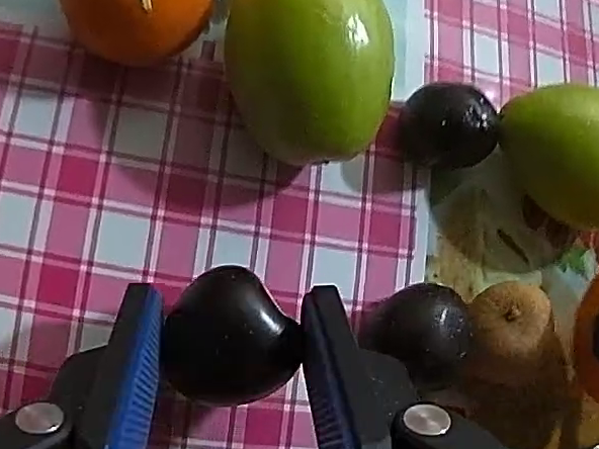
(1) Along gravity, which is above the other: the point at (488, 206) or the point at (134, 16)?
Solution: The point at (134, 16).
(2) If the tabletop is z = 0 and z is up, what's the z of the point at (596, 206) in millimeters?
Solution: 24 mm.
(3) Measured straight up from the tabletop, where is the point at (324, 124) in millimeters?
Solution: 27 mm.
